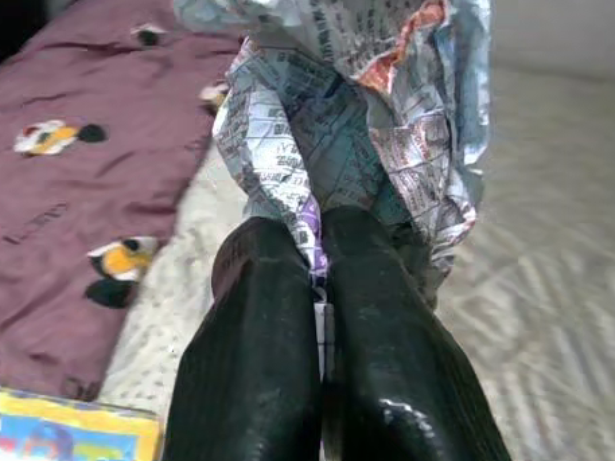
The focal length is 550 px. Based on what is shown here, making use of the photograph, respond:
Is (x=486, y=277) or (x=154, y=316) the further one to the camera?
(x=486, y=277)

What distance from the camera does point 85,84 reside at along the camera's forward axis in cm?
95.5

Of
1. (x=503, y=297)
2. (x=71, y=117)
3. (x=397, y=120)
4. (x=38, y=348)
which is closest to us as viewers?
(x=397, y=120)

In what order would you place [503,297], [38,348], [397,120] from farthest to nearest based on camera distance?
[503,297] > [38,348] > [397,120]

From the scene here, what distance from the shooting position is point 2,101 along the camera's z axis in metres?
0.880

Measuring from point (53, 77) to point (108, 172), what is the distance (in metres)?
0.334

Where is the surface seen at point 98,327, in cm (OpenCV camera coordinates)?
(-21.0, 9.8, 54.1)

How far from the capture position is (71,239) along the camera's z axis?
62.8 centimetres

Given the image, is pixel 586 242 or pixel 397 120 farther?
pixel 586 242

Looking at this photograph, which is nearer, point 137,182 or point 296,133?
point 296,133

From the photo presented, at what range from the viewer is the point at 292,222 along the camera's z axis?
87mm

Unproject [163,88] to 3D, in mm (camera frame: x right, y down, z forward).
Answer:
(-267, -264, 981)

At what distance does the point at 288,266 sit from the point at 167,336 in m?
0.534

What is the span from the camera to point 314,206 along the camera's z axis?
0.090 meters

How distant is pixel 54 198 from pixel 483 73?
0.696m

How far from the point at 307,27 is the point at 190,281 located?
57.7 cm

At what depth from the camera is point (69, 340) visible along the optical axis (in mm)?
519

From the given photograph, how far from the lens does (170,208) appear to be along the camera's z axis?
0.730m

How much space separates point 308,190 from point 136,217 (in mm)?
637

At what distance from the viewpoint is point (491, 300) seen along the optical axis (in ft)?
2.284

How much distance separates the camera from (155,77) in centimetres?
101.0

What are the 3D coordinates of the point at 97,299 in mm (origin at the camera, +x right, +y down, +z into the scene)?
(-222, 73, 566)

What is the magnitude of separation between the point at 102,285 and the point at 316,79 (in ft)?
1.742
